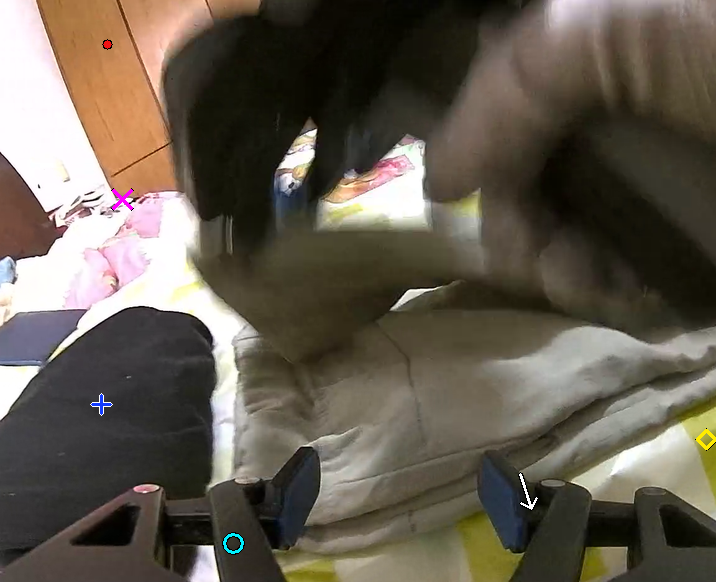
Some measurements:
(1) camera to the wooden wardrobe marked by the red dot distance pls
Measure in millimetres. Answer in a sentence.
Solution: The z-distance from the camera to the wooden wardrobe marked by the red dot is 1909 mm.
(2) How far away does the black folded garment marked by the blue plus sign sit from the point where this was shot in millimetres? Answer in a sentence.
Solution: The range from the camera to the black folded garment marked by the blue plus sign is 276 mm.
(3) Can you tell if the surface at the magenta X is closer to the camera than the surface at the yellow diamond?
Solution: No
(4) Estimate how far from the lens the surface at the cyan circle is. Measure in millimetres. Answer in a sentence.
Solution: The surface at the cyan circle appears at a camera distance of 71 mm.
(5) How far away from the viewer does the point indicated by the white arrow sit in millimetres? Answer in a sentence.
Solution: Measured from the camera, the point indicated by the white arrow is 88 mm away.
